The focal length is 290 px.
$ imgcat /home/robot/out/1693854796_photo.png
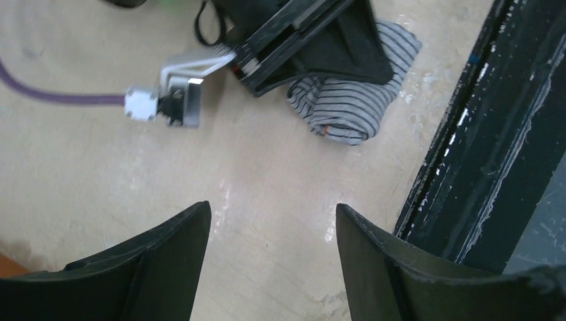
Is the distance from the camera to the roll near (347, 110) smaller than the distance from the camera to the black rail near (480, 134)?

yes

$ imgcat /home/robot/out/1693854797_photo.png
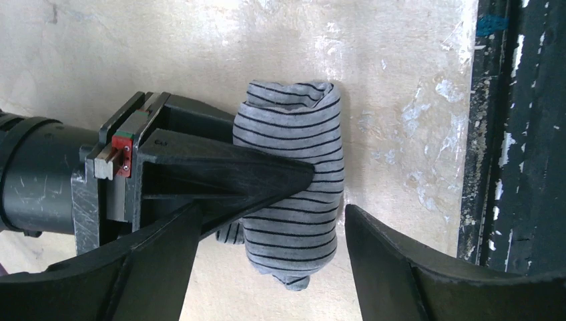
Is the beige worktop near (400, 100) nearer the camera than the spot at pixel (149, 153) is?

no

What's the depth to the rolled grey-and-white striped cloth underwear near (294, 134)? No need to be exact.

144 mm

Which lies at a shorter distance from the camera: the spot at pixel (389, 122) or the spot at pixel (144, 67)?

the spot at pixel (389, 122)

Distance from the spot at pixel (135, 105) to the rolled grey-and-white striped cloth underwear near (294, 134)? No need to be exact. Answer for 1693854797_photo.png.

87 mm

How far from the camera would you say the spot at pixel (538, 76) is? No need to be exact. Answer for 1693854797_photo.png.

135 mm

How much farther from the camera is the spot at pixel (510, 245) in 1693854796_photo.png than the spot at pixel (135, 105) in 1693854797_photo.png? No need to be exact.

138 mm

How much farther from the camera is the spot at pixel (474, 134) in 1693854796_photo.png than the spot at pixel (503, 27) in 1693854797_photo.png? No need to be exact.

143 mm

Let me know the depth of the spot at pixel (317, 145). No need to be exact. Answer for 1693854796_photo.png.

275 mm

